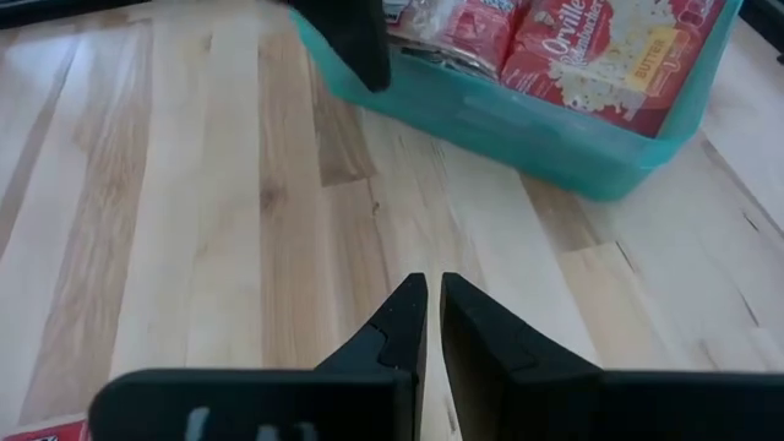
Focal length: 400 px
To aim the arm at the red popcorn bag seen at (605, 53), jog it 0.109 m to the right and 0.068 m up.
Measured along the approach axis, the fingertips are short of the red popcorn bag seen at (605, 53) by 0.153 m.
